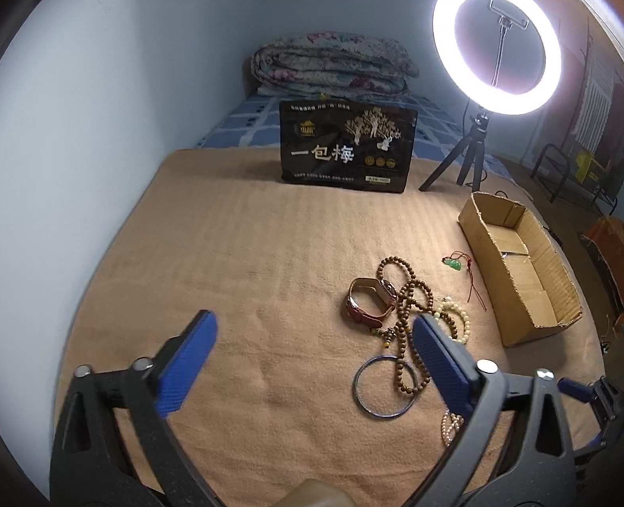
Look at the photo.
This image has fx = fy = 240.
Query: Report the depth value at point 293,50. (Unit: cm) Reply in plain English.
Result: The range from the camera to point 293,50 is 76 centimetres.
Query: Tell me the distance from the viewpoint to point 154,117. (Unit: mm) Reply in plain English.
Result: The distance from the camera to point 154,117 is 396 millimetres.
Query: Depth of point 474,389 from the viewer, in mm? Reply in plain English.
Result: The range from the camera to point 474,389 is 58 millimetres.
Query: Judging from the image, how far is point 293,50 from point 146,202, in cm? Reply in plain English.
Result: A straight line from point 293,50 to point 146,202 would be 87 centimetres long.
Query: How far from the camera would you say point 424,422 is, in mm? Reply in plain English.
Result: Point 424,422 is at a depth of 190 millimetres.
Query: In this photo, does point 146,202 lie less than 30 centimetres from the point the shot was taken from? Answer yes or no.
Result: No
